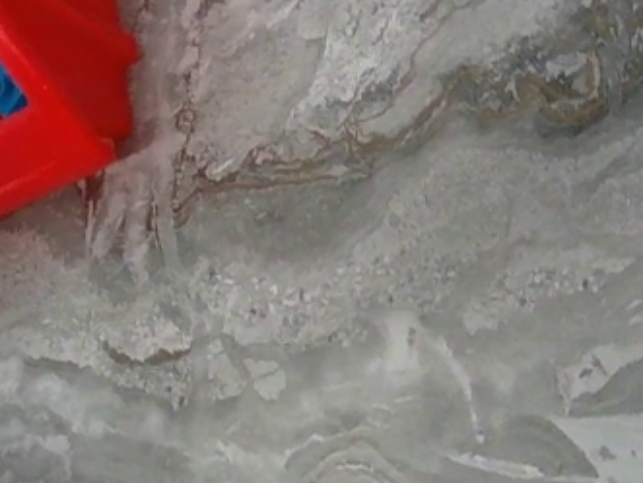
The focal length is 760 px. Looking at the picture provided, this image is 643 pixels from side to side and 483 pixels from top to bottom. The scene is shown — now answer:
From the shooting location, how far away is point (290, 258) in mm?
243

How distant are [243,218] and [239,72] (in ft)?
0.18

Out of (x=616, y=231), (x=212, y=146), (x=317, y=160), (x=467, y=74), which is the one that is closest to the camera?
(x=616, y=231)

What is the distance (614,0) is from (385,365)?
121 millimetres

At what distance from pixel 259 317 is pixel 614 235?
11.2 centimetres

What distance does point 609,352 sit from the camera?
186 millimetres

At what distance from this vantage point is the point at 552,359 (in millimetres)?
193

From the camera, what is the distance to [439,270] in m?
0.21

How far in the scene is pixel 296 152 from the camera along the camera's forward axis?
0.825 feet

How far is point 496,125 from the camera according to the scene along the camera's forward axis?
216 mm

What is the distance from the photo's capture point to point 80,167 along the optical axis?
0.861 ft

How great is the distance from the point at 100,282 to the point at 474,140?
0.489 ft

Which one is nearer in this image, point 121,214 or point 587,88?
point 587,88

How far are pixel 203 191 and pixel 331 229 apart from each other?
0.184ft

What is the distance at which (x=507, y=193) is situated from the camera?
21.0 centimetres

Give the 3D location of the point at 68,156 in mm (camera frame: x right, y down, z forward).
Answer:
(-84, -29, 259)

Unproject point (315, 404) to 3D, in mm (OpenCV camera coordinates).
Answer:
(-1, 48, 226)

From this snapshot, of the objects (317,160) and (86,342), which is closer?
(317,160)

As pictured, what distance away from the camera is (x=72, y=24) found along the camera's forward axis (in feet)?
0.88

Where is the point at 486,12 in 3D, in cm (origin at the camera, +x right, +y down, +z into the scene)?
(5.0, -6.9, 22.6)

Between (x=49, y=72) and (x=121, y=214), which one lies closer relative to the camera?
(x=49, y=72)

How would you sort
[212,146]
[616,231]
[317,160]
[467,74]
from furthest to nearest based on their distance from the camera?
[212,146] → [317,160] → [467,74] → [616,231]

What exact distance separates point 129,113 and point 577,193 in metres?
0.17
